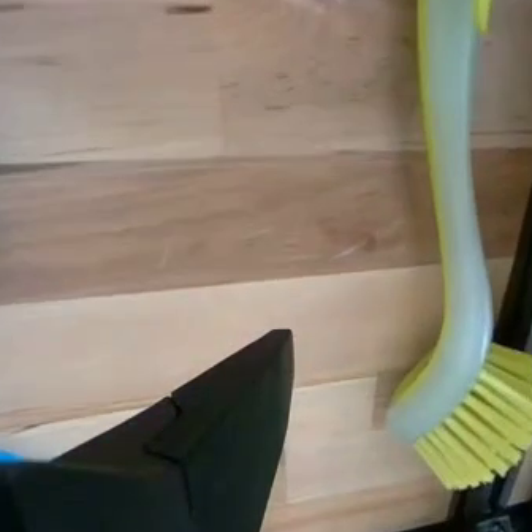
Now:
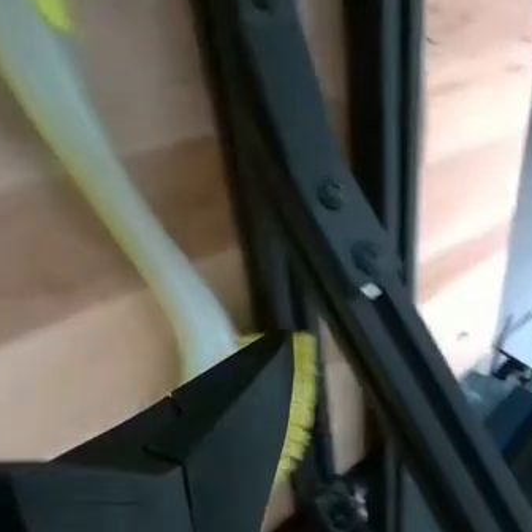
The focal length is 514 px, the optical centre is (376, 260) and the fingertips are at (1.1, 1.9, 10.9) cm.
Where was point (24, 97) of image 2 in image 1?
[425, 80]
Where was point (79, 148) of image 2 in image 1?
[444, 133]
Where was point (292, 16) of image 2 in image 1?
out of view
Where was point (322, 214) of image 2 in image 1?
out of view
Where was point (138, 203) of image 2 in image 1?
[467, 190]
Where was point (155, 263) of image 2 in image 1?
[459, 247]
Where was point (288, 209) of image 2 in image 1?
out of view
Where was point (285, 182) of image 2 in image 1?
out of view
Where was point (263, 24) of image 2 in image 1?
out of view
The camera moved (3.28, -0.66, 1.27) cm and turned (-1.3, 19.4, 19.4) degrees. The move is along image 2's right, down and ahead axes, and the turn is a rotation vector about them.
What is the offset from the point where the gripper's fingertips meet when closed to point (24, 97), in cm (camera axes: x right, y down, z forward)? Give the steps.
In image 1: (425, 80)
Lens distortion: small
Corrected for the turn = (425, 80) rotated by (1.3, -19.4, -19.4) degrees = (182, 82)
Parallax in x = 182 − 24 = 158 px
Pixels from centre = 182 − 376 = -194 px
Depth = (focal length × move right − pixels from centre × move ahead) / parallax = (514 × 3.28 − (-194) × 1.27) / 158 = (1685.92 − (-246.38)) / 158 = 1932.3 / 158 = 12.2 cm
Right of the camera = (x − centre x) × depth / focal length = (24 − 376) × 12.2 / 514 = -8.4 cm
Down from the camera = (y − centre y) × depth / focal length = (97 − 260) × 12.2 / 514 = -3.9 cm
Offset = (right, down, depth) − fingertips = (-8.4, -3.9, 12.2) − (1.1, 1.9, 10.9) = (-9.5, -5.8, 1.3) cm
Between the fingers? no
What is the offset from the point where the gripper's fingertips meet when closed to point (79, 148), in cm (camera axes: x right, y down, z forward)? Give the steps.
In image 1: (444, 133)
Lens distortion: small
Corrected for the turn = (444, 133) rotated by (1.3, -19.4, -19.4) degrees = (221, 131)
Parallax in x = 221 − 79 = 142 px
Pixels from centre = 221 − 376 = -155 px
Depth = (focal length × move right − pixels from centre × move ahead) / parallax = (514 × 3.28 − (-155) × 1.27) / 142 = (1685.92 − (-196.85)) / 142 = 1882.77 / 142 = 13.3 cm
Right of the camera = (x − centre x) × depth / focal length = (79 − 376) × 13.3 / 514 = -7.7 cm
Down from the camera = (y − centre y) × depth / focal length = (148 − 260) × 13.3 / 514 = -2.9 cm
Offset = (right, down, depth) − fingertips = (-7.7, -2.9, 13.3) − (1.1, 1.9, 10.9) = (-8.8, -4.8, 2.4) cm
Between the fingers? no
